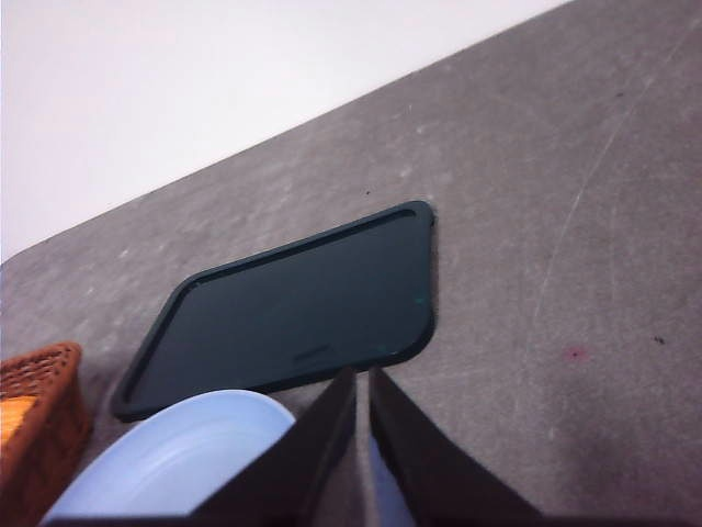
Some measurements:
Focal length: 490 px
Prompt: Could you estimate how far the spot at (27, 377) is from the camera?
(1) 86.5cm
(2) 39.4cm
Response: 2

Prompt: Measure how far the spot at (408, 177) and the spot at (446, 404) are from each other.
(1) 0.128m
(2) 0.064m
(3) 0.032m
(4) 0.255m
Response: 4

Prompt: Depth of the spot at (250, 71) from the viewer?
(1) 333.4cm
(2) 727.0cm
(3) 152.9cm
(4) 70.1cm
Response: 4

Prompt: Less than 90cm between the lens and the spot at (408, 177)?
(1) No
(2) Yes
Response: 2

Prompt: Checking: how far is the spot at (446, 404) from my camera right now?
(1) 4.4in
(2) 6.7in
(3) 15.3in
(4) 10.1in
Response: 4

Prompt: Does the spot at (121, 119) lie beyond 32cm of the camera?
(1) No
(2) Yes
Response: 2

